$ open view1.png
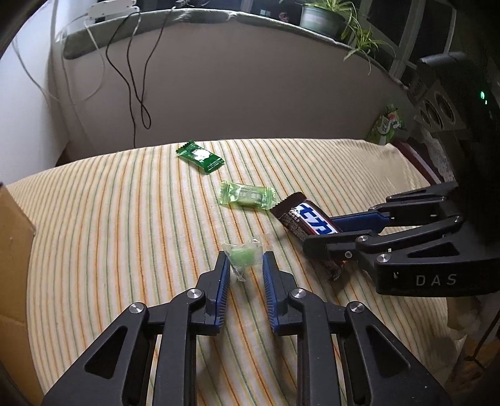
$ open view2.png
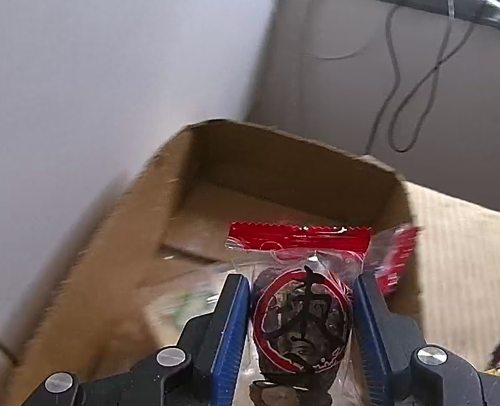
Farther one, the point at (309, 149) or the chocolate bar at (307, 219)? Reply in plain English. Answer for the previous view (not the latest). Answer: The point at (309, 149), it's more distant.
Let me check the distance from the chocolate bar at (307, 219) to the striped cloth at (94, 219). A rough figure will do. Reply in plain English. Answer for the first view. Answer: The distance is about 18 centimetres.
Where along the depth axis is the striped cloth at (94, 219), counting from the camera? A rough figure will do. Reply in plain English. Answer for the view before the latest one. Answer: 12 centimetres or so.
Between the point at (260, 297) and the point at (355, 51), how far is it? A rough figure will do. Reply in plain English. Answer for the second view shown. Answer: They're about 59 centimetres apart.
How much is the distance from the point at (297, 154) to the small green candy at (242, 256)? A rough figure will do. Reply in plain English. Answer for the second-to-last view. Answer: My estimate is 16 centimetres.
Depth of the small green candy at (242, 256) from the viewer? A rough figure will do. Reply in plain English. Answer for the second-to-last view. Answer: Somewhere near 12 centimetres.
